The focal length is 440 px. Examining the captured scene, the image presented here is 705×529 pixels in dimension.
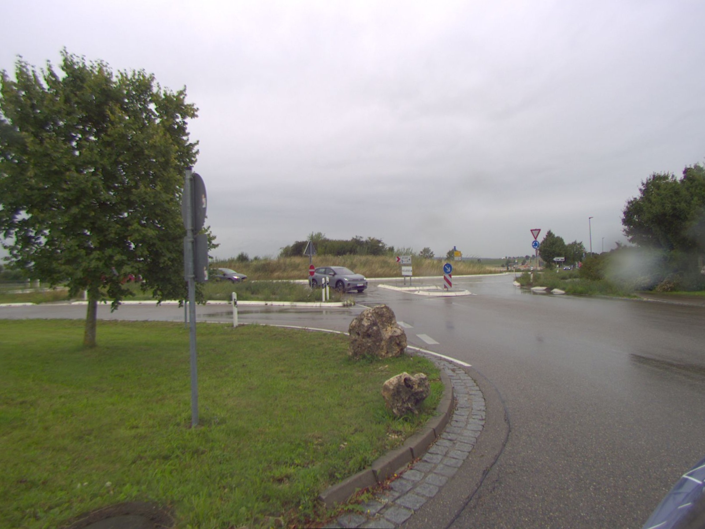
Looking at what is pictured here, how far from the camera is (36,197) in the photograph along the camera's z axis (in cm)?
742

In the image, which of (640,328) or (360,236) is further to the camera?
(360,236)

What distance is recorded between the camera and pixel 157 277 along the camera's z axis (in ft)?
28.0

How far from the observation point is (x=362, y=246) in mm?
60443

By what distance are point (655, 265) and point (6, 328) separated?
31.1 m

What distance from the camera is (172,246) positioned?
8.28m

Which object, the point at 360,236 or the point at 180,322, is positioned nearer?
the point at 180,322

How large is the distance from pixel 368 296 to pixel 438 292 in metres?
3.80

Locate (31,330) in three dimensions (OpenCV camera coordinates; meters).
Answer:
(-10.84, 2.16, 14.62)

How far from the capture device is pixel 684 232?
21.6 m

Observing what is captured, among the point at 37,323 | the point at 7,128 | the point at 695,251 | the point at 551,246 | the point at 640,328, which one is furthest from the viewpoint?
the point at 551,246

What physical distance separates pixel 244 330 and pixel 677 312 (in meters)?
13.0

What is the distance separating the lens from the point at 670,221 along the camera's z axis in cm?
2193

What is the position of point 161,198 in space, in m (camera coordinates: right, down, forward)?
(-3.49, -1.17, 7.93)

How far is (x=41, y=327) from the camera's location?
16025 millimetres

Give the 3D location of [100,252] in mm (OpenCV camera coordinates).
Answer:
(-4383, -200, 7537)

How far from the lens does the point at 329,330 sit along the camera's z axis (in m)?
11.2

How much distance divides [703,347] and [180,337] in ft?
38.3

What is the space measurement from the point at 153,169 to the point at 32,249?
2.52 m

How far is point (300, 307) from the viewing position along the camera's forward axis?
21.4m

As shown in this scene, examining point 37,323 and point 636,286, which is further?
point 636,286

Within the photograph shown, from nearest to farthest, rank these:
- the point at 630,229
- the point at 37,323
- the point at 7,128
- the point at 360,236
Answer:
the point at 7,128, the point at 37,323, the point at 630,229, the point at 360,236

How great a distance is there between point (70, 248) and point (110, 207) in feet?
3.77
